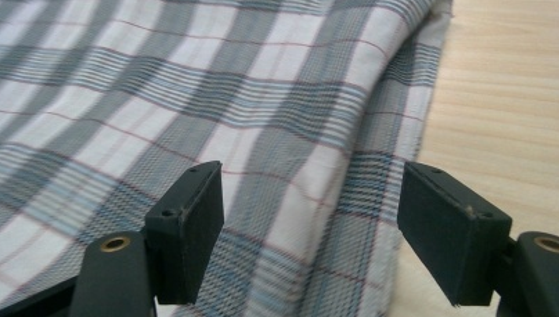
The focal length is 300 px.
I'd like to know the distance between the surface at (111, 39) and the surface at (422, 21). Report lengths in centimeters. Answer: 26.1
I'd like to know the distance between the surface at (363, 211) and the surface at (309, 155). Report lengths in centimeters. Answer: 3.9
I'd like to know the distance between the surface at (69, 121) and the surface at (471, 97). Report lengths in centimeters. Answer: 27.5
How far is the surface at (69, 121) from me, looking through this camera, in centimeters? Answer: 22.6
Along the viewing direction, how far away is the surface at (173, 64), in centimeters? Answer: 24.5
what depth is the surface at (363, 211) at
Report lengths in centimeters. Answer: 15.1
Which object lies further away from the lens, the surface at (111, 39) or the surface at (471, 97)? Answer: surface at (111, 39)
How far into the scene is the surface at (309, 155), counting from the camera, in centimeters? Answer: 15.9
